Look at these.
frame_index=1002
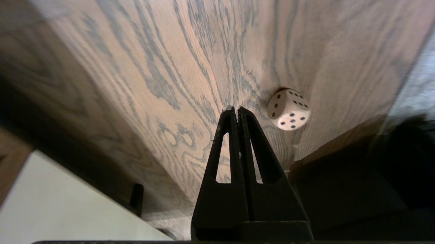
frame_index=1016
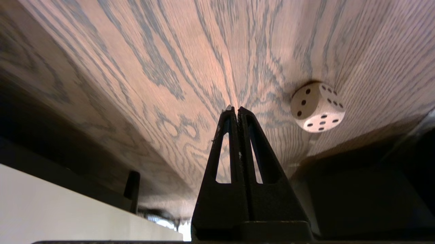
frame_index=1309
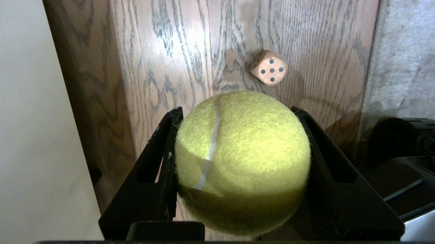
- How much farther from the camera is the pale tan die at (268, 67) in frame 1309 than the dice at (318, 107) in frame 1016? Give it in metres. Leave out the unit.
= 0.110
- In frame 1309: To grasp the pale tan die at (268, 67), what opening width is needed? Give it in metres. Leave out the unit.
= 0.055
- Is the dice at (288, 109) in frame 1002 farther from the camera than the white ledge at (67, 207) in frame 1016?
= yes
